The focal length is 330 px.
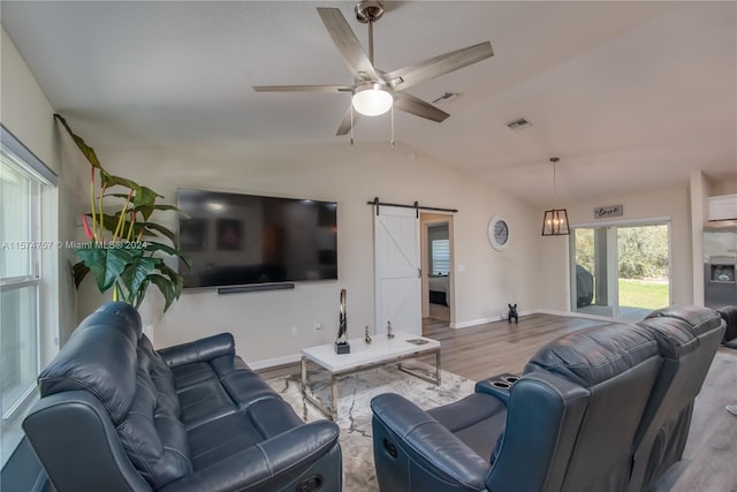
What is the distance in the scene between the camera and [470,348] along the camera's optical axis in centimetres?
475

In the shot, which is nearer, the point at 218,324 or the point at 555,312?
the point at 218,324

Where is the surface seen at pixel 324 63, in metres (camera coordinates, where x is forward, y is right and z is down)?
(2.46, -0.33, -1.34)

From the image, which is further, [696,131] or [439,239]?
[439,239]

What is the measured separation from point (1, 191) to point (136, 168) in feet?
5.48

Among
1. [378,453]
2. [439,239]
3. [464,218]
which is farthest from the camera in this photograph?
[439,239]

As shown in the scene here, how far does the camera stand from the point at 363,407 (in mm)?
2953

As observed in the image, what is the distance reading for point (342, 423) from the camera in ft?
8.75

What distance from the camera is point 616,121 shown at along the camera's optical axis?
3.98 m

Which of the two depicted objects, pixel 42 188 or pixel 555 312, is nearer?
pixel 42 188

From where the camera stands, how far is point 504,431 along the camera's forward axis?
1100 mm

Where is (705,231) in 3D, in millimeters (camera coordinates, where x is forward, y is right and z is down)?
(4844, 4888, -217)

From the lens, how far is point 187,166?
12.0ft

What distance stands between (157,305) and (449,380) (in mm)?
3170

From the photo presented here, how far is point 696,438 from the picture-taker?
243 cm

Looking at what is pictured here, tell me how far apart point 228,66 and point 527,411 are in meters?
2.59

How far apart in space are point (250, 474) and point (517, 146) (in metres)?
5.19

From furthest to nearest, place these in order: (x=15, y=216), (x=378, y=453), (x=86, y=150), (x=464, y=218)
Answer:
(x=464, y=218) → (x=86, y=150) → (x=15, y=216) → (x=378, y=453)

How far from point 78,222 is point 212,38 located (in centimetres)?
232

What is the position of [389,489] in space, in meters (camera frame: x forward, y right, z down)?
(1.63, 0.10, 1.19)

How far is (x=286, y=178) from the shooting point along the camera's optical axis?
4.30 metres

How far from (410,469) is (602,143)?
4.93m

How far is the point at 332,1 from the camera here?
1907mm
